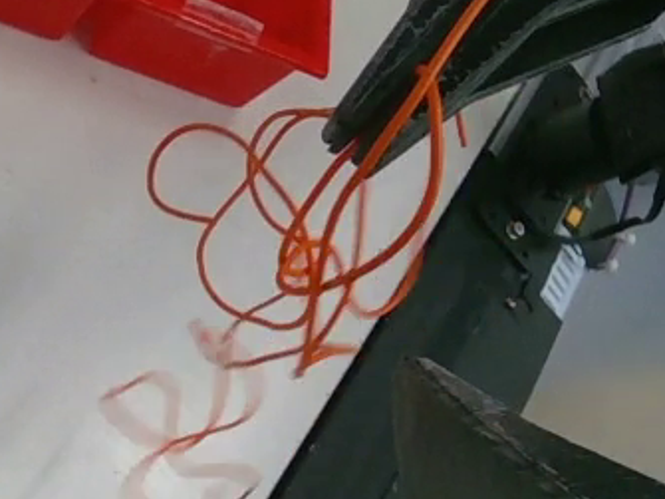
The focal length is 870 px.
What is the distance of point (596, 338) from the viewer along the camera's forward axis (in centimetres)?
71.2

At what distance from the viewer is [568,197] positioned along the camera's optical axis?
0.708m

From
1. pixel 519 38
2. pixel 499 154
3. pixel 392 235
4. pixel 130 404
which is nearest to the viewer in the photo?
pixel 519 38

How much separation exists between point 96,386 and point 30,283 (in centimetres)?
6.3

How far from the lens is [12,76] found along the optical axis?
439 mm

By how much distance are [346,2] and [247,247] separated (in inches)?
8.21

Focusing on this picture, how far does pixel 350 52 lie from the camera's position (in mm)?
608

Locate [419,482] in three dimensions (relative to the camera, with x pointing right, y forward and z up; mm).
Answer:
(13, 135, -36)

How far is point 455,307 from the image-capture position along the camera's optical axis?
0.615 metres

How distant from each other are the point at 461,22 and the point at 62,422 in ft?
1.095

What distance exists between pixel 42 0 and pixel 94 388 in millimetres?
198

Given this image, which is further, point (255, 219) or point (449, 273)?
point (449, 273)

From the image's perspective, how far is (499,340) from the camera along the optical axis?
0.637m

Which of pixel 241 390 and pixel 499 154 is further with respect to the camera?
pixel 499 154

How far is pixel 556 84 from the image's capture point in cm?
75.0

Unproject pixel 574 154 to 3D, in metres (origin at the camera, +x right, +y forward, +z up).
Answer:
(0.173, 0.666, 0.069)

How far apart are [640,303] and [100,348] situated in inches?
19.44

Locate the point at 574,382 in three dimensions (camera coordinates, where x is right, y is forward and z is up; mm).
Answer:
(179, 681, -101)

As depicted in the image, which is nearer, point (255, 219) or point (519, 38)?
point (519, 38)

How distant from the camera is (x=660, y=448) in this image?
2.403 feet

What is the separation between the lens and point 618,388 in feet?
2.347

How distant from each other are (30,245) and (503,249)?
365mm

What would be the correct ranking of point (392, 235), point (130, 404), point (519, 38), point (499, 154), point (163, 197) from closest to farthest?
point (519, 38)
point (130, 404)
point (163, 197)
point (392, 235)
point (499, 154)
